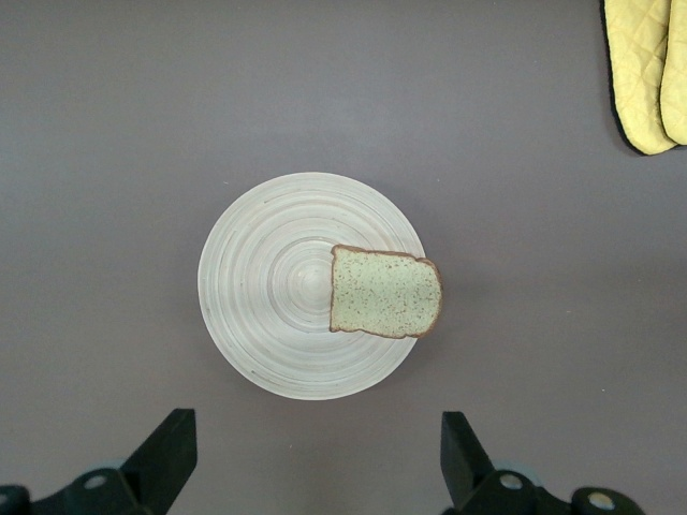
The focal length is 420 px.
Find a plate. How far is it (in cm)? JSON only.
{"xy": [265, 258], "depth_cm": 55.5}
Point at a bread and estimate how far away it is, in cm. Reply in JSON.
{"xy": [384, 292], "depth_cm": 52.8}
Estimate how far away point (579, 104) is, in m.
0.532
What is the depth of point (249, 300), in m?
0.561
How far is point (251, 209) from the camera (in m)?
0.531
